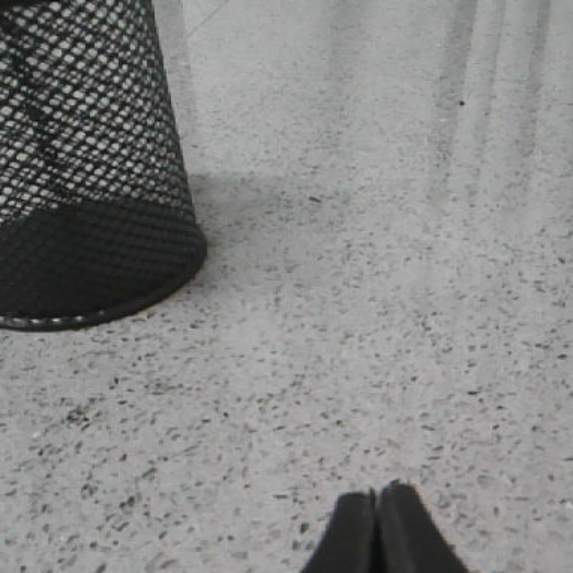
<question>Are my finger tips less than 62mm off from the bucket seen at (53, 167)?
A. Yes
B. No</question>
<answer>B</answer>
